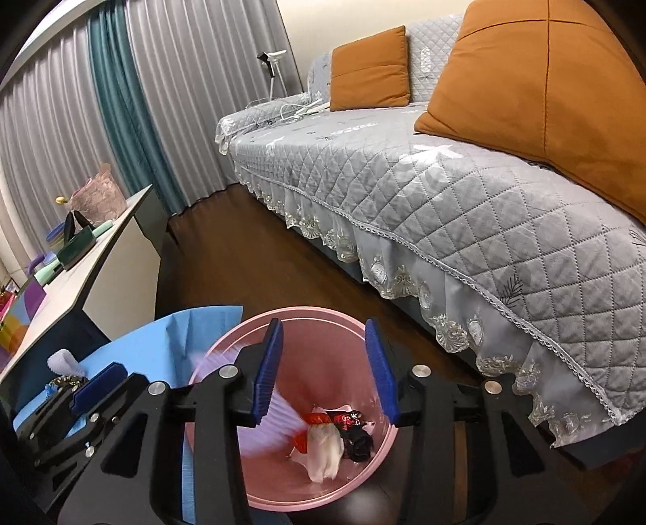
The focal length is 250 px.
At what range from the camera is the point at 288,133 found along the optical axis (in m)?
0.77

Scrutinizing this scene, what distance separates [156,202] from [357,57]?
127.1 centimetres

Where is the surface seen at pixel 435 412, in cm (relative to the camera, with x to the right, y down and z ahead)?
(3.2, 4.2, 5.7)

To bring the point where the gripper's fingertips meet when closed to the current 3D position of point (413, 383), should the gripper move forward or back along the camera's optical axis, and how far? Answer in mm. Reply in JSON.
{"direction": "back", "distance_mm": 56}

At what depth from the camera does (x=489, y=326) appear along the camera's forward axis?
0.27 meters

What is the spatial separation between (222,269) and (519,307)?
1.02 metres

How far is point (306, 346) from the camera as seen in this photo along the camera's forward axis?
35.0 cm

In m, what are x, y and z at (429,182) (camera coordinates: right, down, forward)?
(0.131, -0.102, 0.273)

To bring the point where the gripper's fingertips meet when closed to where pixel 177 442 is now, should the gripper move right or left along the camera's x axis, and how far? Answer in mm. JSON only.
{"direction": "left", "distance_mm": 47}

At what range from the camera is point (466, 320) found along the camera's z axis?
0.32 m

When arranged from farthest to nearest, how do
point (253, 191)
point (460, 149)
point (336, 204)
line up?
point (253, 191) → point (336, 204) → point (460, 149)

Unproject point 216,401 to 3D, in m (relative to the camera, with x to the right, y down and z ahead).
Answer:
(-0.032, 0.041, 0.061)

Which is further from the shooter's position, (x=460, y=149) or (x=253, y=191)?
(x=253, y=191)

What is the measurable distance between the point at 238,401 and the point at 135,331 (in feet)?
1.21

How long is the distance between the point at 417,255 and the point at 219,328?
1.134 ft

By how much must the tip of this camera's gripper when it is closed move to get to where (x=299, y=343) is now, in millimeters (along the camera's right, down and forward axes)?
(-35, 78, 219)

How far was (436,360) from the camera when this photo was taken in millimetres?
482

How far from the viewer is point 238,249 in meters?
1.09

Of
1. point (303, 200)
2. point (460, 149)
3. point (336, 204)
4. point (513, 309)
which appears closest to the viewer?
point (513, 309)

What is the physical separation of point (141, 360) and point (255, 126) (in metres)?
1.55

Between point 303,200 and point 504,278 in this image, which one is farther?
point 303,200

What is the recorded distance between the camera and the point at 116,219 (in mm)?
633

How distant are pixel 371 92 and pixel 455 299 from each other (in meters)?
0.99

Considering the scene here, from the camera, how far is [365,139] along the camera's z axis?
39.7 cm

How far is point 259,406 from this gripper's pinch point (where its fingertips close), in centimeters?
6.6

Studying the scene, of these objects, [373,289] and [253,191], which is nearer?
[373,289]

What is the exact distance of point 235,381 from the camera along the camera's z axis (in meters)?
0.07
